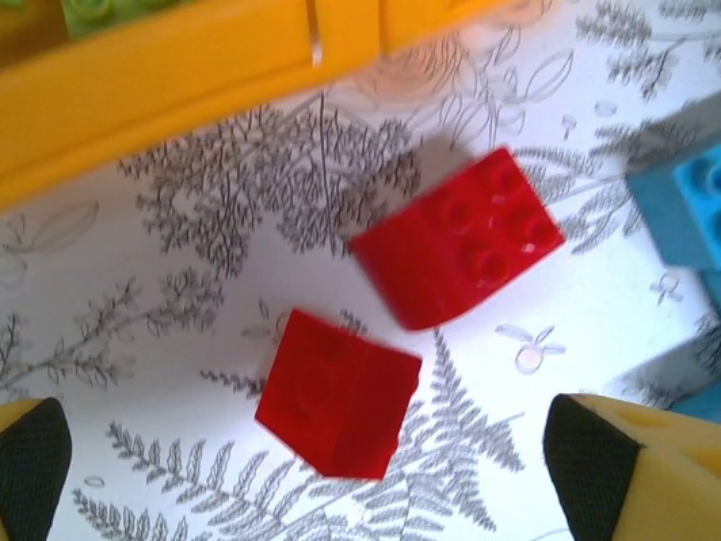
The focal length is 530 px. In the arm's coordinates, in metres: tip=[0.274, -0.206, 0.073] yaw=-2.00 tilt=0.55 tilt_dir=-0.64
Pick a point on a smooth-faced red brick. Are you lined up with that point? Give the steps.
Smooth-faced red brick: pixel (338, 395)
Where the gripper would land: (285, 377)
Offset right in the image ≈ 0.012 m
Offset up in the image ≈ -0.002 m
Image right, in the arm's axes = (cos(yaw), sin(yaw)) = (cos(-2.00), sin(-2.00)) = (-0.416, -0.909)
Image up, in the arm's axes = (-sin(yaw), cos(yaw)) = (0.909, -0.416)
Move = offset right × image right + offset up × image up = 0.012 × (-0.416, -0.909) + (-0.002) × (0.909, -0.416) = (-0.007, -0.010) m
Target = tip + move = (0.274, -0.206) + (-0.007, -0.010) = (0.267, -0.216) m
Distance to move = √((-0.007)² + (-0.010)²) = 0.012 m
Lined up (within 0.02 m)? 0.012 < 0.02, so yes
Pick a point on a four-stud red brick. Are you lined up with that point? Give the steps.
Four-stud red brick: pixel (458, 235)
Where the gripper would land: (285, 377)
Offset right in the image ≈ 0.046 m
Offset up in the image ≈ 0.036 m
Image right, in the arm's axes = (cos(yaw), sin(yaw)) = (cos(-2.00), sin(-2.00)) = (-0.416, -0.909)
Image up, in the arm's axes = (-sin(yaw), cos(yaw)) = (0.909, -0.416)
Move = offset right × image right + offset up × image up = 0.046 × (-0.416, -0.909) + 0.036 × (0.909, -0.416) = (0.014, -0.057) m
Target = tip + move = (0.274, -0.206) + (0.014, -0.057) = (0.288, -0.263) m
Distance to move = √(0.014² + (-0.057)²) = 0.059 m
Lined up (within 0.02 m)? 0.059 ≥ 0.02, so no
